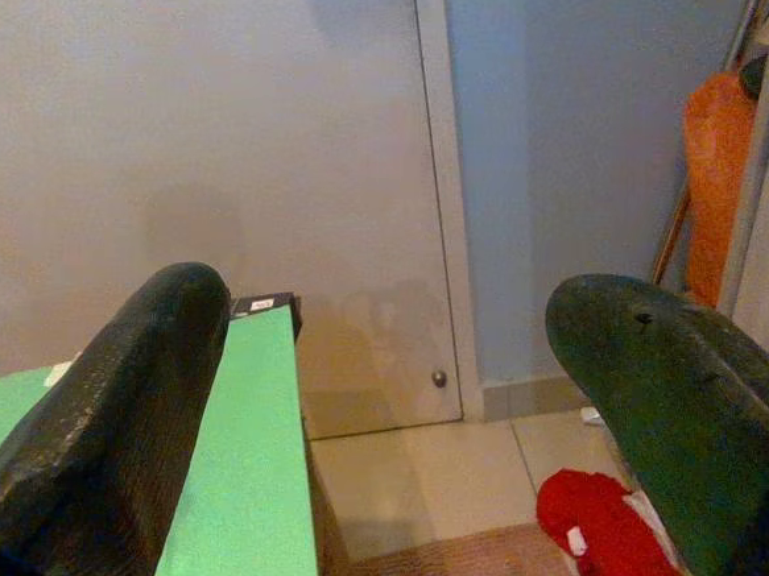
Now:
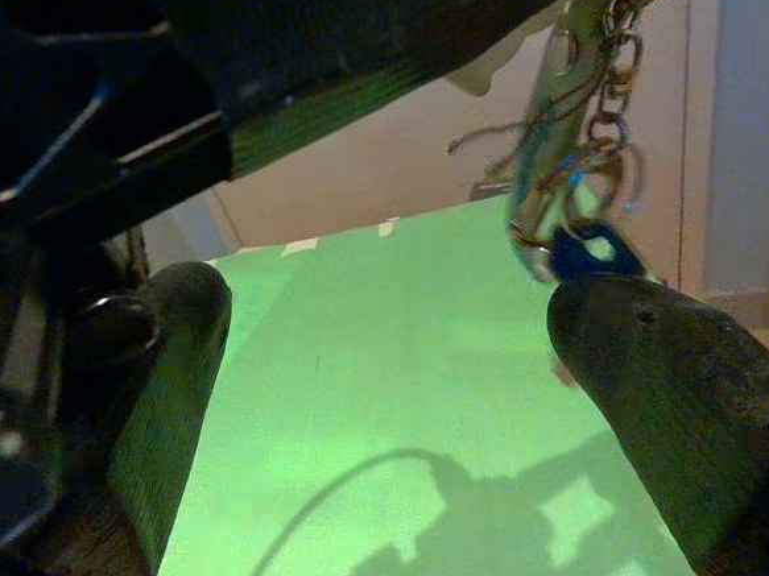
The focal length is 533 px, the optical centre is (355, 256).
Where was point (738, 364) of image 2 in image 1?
on the gripper
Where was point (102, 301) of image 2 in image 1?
moved
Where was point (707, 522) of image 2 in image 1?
on the gripper
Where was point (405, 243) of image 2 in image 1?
hidden
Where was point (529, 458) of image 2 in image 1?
out of view
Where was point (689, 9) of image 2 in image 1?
[421, 96]
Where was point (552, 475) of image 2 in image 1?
out of view
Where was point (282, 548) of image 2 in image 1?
out of view
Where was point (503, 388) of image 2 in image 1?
out of view
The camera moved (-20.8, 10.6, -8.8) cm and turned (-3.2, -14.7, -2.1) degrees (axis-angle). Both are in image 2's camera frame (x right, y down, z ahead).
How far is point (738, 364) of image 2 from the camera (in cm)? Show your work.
In image 1: it moves with the camera, so can't triangulate
Depth by eye ≈ 6.5 cm
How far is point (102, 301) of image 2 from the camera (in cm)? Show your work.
In image 1: it moved, so can't triangulate
Depth by eye ≈ 5.9 cm
